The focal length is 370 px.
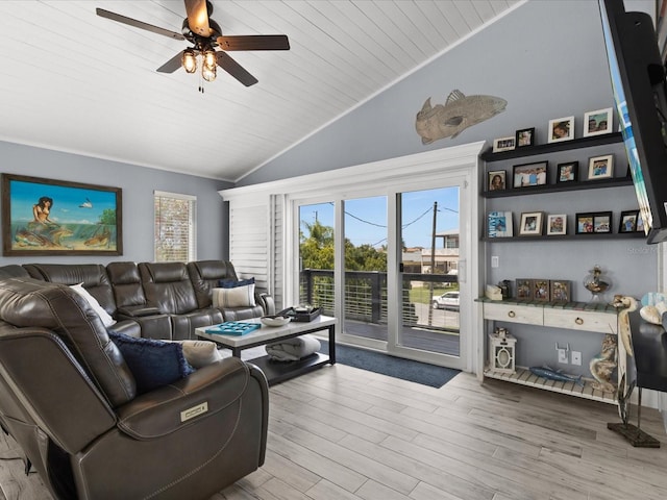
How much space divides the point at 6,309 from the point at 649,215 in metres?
2.34

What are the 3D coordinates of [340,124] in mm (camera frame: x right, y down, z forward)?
(89, -1644, 4793)

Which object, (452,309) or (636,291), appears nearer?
(636,291)

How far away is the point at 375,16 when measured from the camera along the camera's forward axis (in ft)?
10.5

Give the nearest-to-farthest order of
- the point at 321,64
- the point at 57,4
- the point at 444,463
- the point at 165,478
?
the point at 165,478
the point at 444,463
the point at 57,4
the point at 321,64

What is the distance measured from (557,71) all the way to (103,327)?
389 centimetres

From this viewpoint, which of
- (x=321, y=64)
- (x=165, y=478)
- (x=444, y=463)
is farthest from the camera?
(x=321, y=64)

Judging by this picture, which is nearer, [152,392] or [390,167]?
[152,392]

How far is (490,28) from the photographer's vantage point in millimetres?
3613

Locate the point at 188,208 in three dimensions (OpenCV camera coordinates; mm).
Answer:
(-2293, -649, 5773)

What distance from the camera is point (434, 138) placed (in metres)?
3.96

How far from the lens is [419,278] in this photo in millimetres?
4086

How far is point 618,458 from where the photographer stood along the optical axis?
6.94 feet

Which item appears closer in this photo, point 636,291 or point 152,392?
point 152,392

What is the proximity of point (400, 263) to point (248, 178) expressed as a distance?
3.17 meters

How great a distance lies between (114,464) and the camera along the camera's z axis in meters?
1.39

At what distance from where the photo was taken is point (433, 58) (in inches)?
156

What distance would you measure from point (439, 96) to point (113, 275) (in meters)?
4.25

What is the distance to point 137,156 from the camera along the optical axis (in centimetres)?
491

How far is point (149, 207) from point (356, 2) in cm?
386

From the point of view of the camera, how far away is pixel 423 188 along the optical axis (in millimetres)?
4000

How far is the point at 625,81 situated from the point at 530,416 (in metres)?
2.42

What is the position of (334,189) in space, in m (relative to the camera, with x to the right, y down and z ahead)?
(0.01, -0.80, 4.80)
